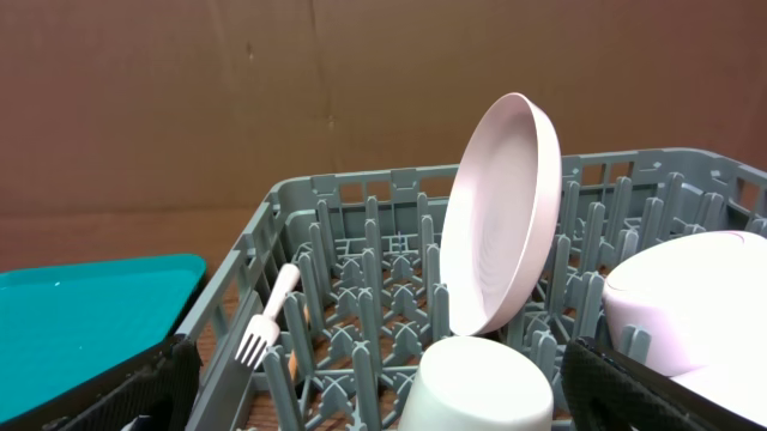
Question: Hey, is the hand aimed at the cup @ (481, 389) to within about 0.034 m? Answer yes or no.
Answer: no

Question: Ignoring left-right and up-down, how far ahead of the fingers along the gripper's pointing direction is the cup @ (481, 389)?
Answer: about 4.2 cm

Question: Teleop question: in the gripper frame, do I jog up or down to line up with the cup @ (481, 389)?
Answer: down

